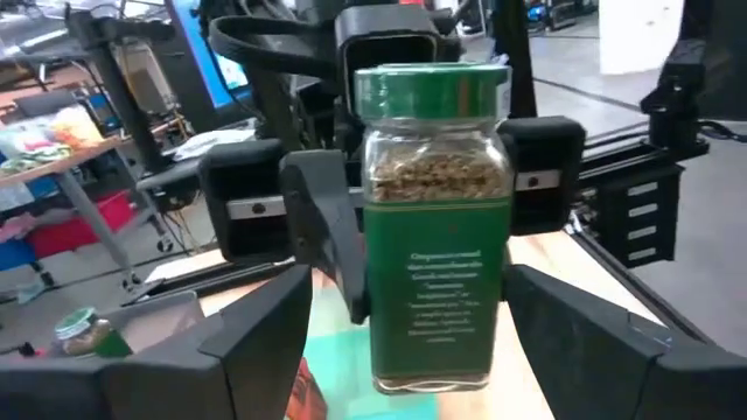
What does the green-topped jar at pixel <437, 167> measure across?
0.042 m.
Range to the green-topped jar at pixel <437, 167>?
0.103 m.
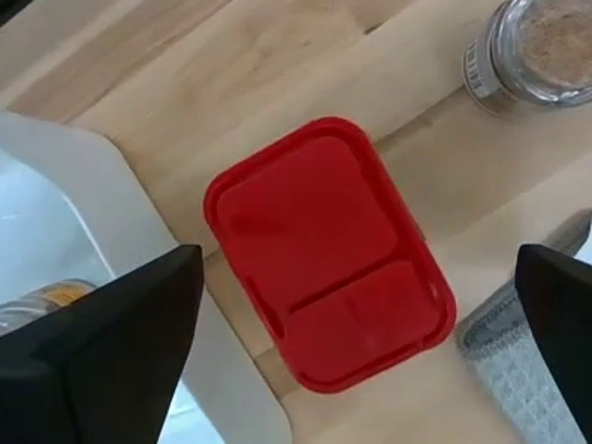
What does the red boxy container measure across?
0.046 m.
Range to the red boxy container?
0.123 m.
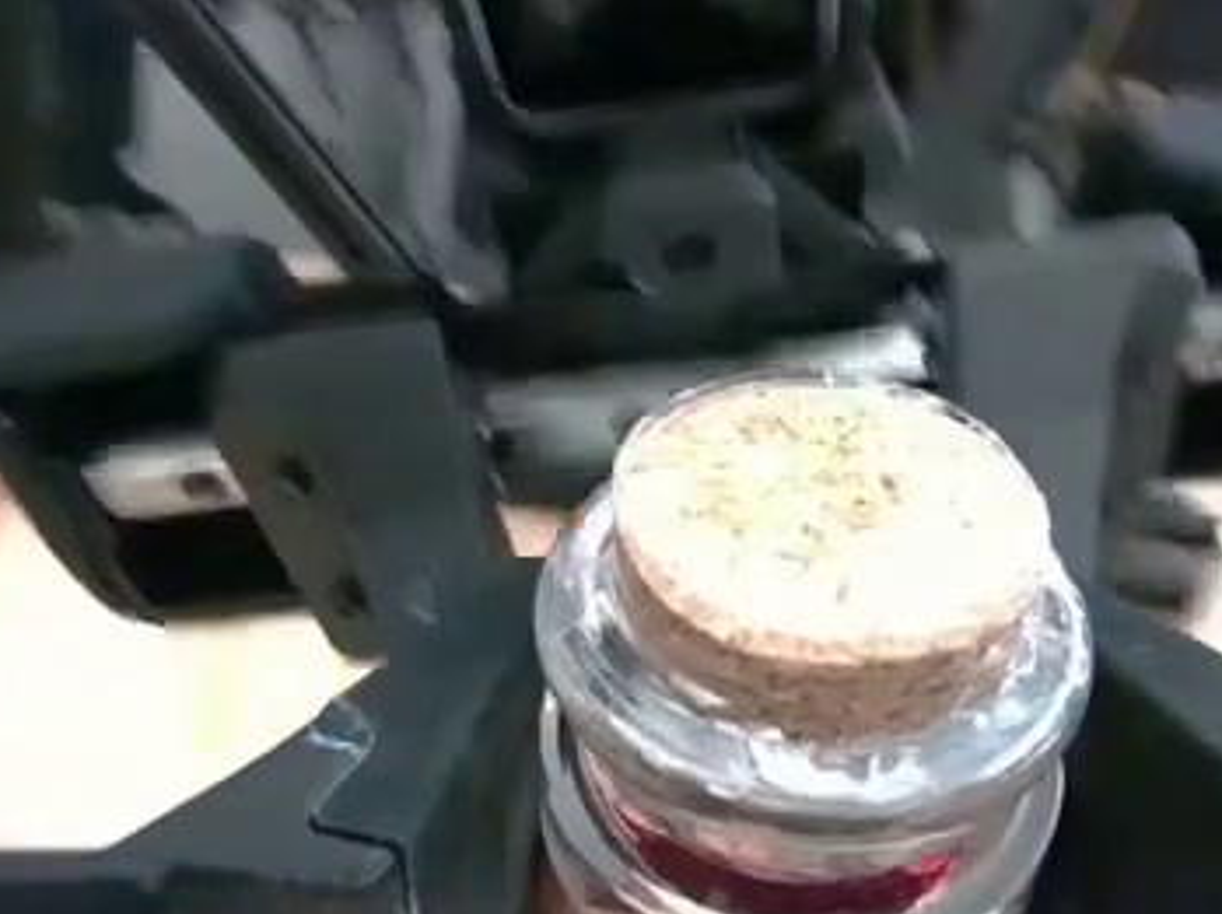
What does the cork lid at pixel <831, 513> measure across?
0.028 m.
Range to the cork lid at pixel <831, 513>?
0.080 m.
